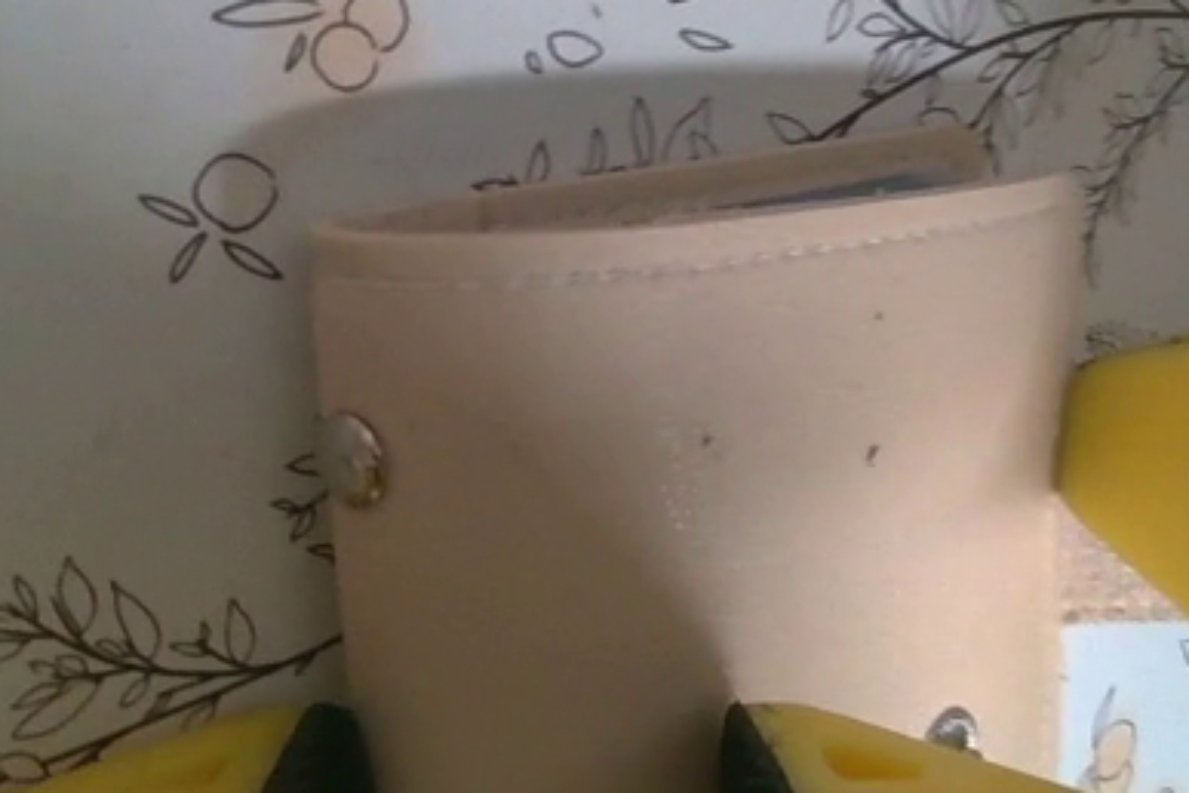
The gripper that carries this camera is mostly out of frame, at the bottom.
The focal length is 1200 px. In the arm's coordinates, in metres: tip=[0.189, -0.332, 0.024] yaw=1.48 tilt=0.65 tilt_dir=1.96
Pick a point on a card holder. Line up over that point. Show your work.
Card holder: at (695, 416)
Spot straight below the gripper: (528, 759)
Error right in the picture ≈ 0.010 m
Error up in the picture ≈ 0.028 m
Picture right, in the arm's axes = (cos(yaw), sin(yaw)) = (cos(1.48), sin(1.48)) = (0.091, 0.996)
Picture up, in the arm's axes = (-sin(yaw), cos(yaw)) = (-0.996, 0.091)
Move = error right × picture right + error up × picture up = 0.010 × (0.091, 0.996) + 0.028 × (-0.996, 0.091) = (-0.027, 0.013) m
New position = tip + move = (0.189, -0.332) + (-0.027, 0.013) = (0.162, -0.319) m
Length of the move = √((-0.027)² + 0.013²) = 0.030 m
Lined up to begin with (within 0.02 m)? 0.030 ≥ 0.02, so no
